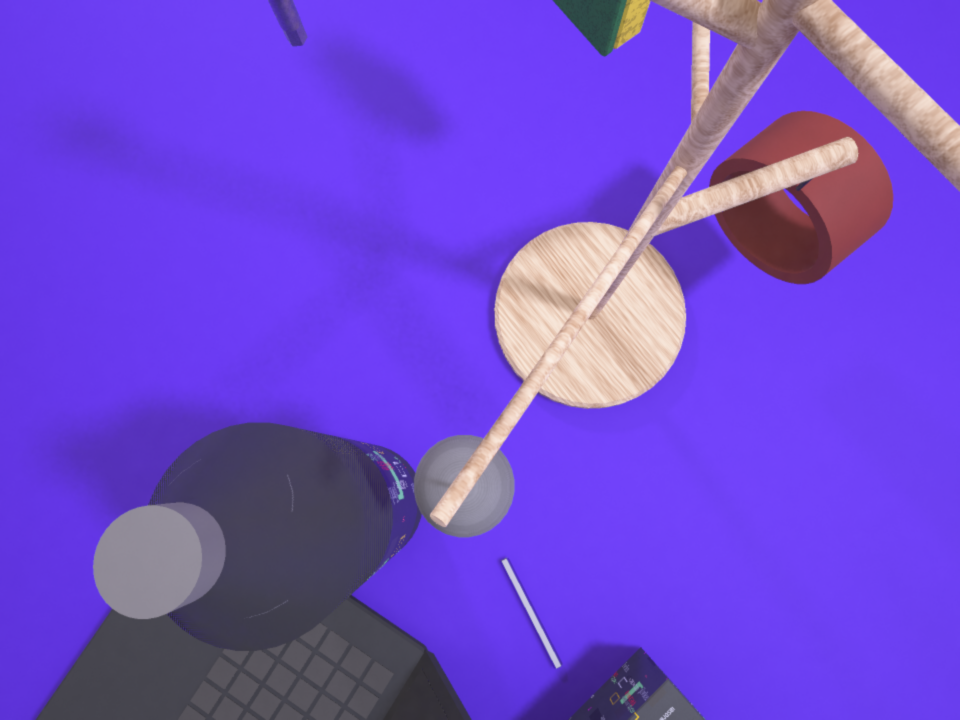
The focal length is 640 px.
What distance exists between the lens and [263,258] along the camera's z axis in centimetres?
51.5

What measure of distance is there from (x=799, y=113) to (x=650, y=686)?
0.360 meters

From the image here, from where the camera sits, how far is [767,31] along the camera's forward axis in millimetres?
169

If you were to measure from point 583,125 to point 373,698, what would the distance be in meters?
0.470

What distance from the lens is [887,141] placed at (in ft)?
1.722

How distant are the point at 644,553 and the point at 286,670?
271 millimetres

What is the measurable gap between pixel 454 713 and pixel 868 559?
0.320 m

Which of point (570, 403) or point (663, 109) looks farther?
point (663, 109)

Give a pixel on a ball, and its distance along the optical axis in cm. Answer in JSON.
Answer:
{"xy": [481, 498], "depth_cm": 23.3}

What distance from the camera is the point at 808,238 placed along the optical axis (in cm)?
42.1

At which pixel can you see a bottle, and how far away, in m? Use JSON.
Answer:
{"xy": [258, 534], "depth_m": 0.206}

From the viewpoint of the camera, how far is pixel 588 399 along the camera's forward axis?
0.478 meters

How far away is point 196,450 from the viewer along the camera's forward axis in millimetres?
246

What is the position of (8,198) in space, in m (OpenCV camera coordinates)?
(-0.391, -0.134, 0.527)

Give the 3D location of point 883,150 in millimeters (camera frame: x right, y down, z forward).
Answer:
(332, -172, 523)

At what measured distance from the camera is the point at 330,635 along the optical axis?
453mm

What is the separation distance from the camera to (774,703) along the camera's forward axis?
453 mm

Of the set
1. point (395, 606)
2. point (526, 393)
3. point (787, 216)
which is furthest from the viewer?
point (395, 606)

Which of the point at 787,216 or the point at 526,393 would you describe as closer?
the point at 526,393
